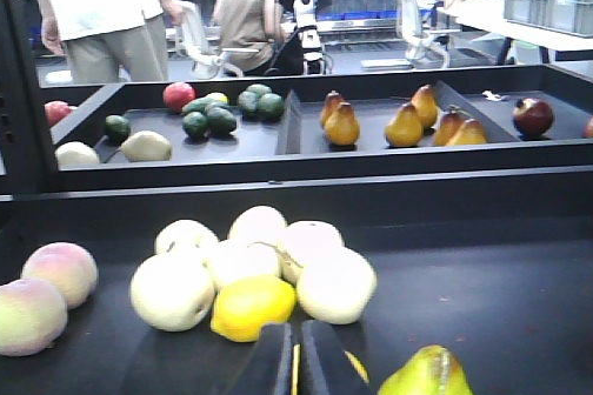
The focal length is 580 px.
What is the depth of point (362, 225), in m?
0.86
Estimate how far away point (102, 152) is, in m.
1.25
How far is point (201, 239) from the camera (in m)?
0.70
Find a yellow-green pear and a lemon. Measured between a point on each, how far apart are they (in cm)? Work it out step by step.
Yellow-green pear: pixel (428, 386), depth ≈ 42.6 cm
Lemon: pixel (259, 300), depth ≈ 58.4 cm
Gap in the image plane ≈ 13.8 cm
Depth gap = 58.4 - 42.6 = 15.8 cm
Distance = √(gap in the image plane² + depth gap²) = √(13.8² + 15.8²) = 21.0 cm
